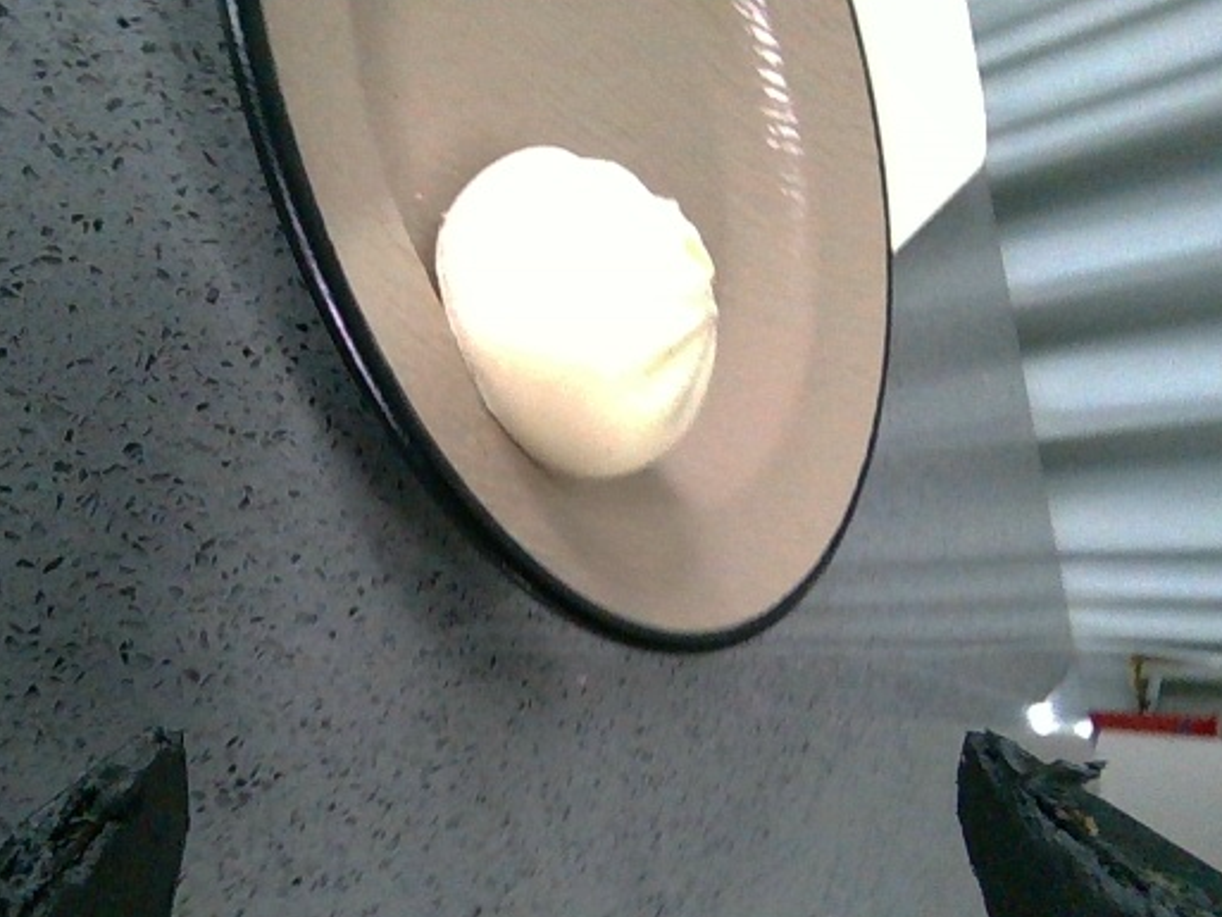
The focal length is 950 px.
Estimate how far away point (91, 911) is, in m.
0.08
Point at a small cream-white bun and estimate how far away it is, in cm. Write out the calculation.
Location: (575, 275)
Edges: (516, 153), (655, 459)
Apparent span = sqrt((655 - 516)^2 + (459 - 153)^2) = 336 px
True span ≈ 5.6 cm
Depth = focal length * true span / apparent span = 950 * 5.6 / 336 = 15.8 cm
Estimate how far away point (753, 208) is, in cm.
26.6
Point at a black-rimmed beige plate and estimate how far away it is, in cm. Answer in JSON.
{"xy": [389, 77], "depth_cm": 18.0}
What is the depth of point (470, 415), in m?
0.15
